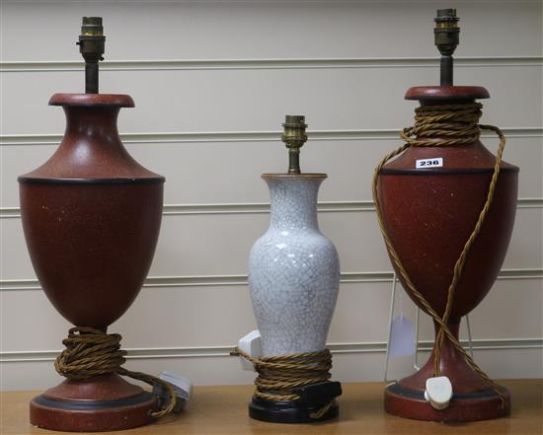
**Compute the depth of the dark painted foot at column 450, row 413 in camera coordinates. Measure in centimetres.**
202.6 centimetres

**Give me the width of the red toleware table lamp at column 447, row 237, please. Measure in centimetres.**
17.1 centimetres

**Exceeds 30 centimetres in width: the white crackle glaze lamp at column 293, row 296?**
nope

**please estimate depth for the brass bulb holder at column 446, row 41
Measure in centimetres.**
207.2 centimetres

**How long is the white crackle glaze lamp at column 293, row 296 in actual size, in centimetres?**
42.0 centimetres

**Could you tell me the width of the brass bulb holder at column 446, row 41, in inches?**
1.4 inches

